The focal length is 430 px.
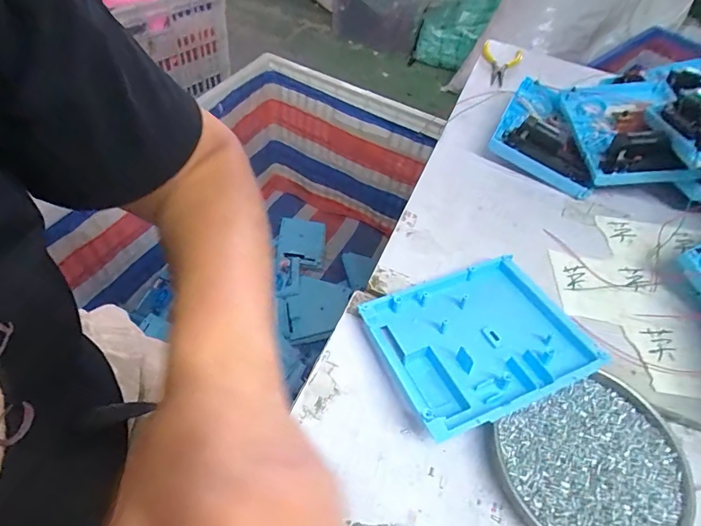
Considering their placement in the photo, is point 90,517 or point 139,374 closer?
point 90,517

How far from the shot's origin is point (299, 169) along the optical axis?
1343mm

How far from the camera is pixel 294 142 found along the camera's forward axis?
1.279 meters

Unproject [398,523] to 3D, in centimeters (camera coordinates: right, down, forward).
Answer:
(3.2, 17.5, 28.7)

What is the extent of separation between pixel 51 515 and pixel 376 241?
3.797 ft

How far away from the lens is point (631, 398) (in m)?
0.342

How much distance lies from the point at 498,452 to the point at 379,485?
0.299 feet

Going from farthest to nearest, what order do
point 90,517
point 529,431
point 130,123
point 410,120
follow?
point 410,120 > point 529,431 > point 90,517 > point 130,123

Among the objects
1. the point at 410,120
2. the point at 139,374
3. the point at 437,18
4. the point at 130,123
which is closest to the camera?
the point at 130,123

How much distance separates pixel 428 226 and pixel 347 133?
2.502 feet

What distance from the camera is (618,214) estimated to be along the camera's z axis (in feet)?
1.628

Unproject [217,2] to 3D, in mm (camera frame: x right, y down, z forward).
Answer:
(-448, -882, 1450)

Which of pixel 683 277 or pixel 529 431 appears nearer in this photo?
pixel 529 431

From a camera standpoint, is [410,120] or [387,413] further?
[410,120]

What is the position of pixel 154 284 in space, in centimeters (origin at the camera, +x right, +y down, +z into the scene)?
(-47.8, 5.3, 104.3)

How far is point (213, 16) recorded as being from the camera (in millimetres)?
1466

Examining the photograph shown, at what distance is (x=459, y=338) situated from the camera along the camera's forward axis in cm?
35.8

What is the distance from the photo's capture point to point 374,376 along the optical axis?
1.144 feet

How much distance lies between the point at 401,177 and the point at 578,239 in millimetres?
739

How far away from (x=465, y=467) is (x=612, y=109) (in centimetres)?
48.5

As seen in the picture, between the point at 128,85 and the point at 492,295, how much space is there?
1.049 feet

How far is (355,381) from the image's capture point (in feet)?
1.129

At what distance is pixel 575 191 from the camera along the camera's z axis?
50.8cm
